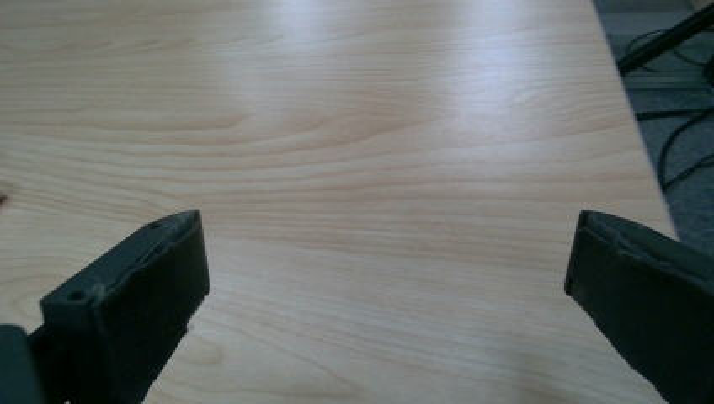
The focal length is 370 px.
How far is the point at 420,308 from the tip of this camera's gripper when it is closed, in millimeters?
37

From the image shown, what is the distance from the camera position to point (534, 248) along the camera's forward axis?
0.14m

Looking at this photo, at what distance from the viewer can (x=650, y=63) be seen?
136.2 cm

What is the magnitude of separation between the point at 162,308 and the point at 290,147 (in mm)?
134

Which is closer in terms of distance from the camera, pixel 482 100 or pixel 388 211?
pixel 388 211

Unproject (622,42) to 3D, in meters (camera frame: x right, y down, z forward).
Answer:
(1.105, -0.660, 1.510)

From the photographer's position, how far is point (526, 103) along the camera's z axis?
18.9cm

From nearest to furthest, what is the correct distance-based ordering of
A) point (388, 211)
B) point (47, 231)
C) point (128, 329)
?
1. point (128, 329)
2. point (388, 211)
3. point (47, 231)

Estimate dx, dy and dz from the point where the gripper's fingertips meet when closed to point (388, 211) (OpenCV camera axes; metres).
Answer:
(0.005, -0.002, 0.045)

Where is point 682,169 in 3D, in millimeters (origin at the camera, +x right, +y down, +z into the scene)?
(926, -92, 1031)

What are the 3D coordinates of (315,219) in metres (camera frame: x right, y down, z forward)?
(-0.018, 0.008, 0.160)

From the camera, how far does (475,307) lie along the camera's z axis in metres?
0.12

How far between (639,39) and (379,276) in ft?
6.34

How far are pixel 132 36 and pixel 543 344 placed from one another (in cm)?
39.0

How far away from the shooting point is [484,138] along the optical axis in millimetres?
177

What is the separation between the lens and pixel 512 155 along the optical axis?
16.7cm

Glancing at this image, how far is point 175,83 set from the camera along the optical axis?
0.848ft

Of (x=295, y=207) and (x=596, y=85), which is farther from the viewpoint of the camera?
(x=596, y=85)

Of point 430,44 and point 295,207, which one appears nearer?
point 295,207

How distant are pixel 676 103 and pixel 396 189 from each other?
4.983ft

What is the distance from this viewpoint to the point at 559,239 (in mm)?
137

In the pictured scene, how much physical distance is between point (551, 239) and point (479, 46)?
14.6cm

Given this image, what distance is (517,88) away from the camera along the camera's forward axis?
0.650 ft

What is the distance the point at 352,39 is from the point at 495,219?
0.18 m

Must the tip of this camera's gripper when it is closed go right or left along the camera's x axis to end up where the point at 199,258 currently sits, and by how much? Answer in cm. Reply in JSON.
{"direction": "left", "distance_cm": 4.6}

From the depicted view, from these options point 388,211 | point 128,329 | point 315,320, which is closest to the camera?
point 128,329

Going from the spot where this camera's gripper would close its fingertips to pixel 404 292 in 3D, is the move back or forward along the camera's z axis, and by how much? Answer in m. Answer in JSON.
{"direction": "forward", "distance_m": 0.020}
